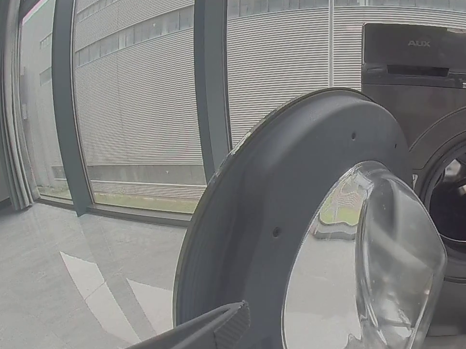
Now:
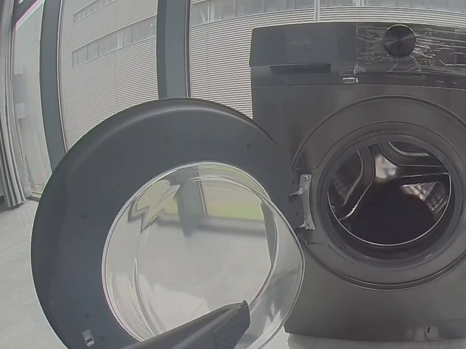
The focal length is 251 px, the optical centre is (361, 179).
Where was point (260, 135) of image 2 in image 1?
[401, 135]
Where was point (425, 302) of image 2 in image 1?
out of view
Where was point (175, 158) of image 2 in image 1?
[354, 157]
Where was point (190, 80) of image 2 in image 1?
[228, 76]
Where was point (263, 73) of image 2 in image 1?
[379, 72]
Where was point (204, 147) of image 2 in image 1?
[371, 145]
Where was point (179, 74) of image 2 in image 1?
[218, 70]
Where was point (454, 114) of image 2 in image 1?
out of view
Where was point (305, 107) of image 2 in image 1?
[419, 108]
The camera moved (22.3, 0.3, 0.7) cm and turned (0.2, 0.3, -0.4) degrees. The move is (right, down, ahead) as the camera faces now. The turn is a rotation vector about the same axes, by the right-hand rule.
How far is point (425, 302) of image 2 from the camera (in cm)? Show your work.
Match in image 1: out of view, so can't triangulate
Depth ≈ 61.2 cm
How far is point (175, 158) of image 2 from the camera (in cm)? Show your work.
Match in image 1: (354, 157)
Lens distortion: too large to triangulate
Depth ≈ 26.9 cm
